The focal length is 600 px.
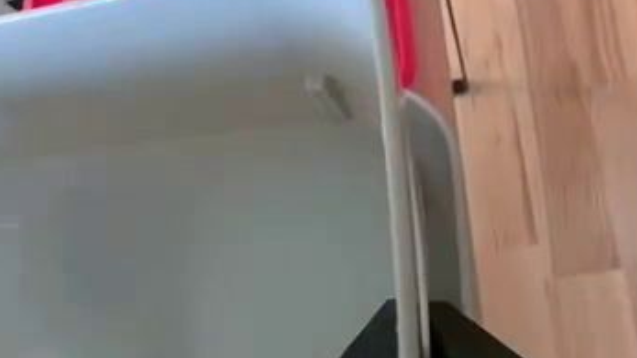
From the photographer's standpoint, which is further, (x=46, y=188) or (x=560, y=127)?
(x=560, y=127)

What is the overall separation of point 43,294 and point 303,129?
0.097 m

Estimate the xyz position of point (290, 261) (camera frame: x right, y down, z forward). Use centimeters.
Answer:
(-0.7, 2.3, 16.2)

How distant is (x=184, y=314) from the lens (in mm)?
170

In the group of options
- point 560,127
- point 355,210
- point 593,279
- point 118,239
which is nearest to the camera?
point 355,210

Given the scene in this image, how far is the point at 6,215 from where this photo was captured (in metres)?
0.204

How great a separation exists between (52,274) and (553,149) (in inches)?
11.54

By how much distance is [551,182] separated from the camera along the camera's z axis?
0.358 metres

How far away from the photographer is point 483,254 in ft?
1.172

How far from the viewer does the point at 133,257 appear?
0.182 metres

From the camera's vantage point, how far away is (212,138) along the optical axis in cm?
18.3

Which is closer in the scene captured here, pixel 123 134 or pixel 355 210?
pixel 355 210

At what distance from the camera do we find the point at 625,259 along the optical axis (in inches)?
12.81

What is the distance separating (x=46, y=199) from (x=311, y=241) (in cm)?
9.4

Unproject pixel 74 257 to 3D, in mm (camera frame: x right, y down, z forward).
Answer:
(-75, 25, 190)

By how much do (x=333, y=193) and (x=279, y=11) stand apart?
49 millimetres

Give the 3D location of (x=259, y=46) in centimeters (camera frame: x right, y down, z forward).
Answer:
(-1.4, -3.3, 15.5)

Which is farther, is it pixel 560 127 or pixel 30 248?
pixel 560 127

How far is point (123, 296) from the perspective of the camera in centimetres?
18.0

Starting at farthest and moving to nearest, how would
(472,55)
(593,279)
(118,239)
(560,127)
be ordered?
(472,55) > (560,127) > (593,279) > (118,239)

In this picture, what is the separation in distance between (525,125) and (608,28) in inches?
3.37

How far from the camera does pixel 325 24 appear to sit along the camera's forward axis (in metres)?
0.145
